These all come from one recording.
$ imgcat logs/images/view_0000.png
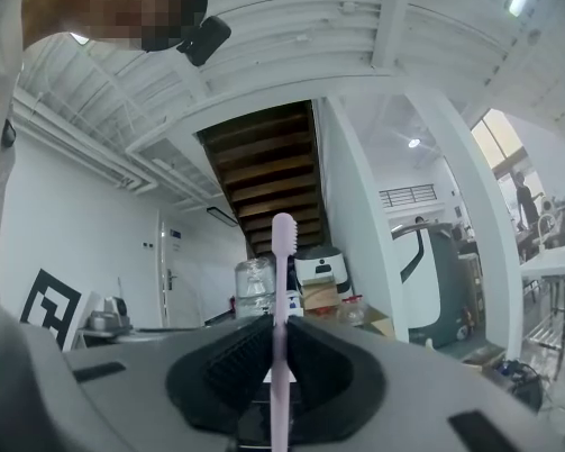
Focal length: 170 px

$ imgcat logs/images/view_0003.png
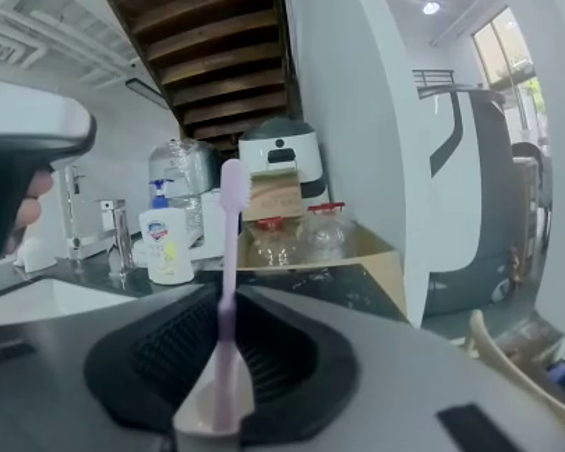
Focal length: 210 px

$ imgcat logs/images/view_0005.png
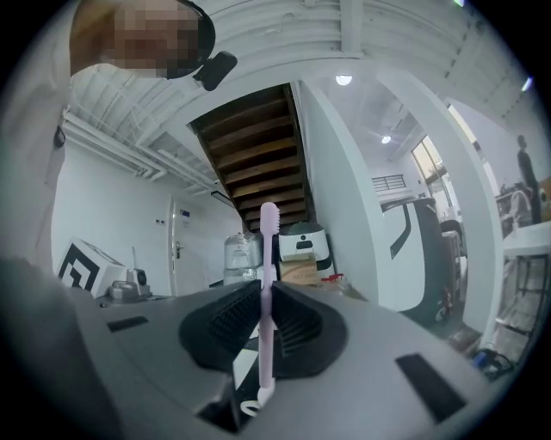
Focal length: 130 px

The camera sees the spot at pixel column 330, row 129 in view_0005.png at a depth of 0.75 m.
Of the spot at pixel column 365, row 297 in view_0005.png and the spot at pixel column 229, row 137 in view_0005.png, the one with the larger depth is the spot at pixel column 229, row 137 in view_0005.png.
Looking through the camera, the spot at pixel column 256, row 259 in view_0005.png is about 1.46 m away.
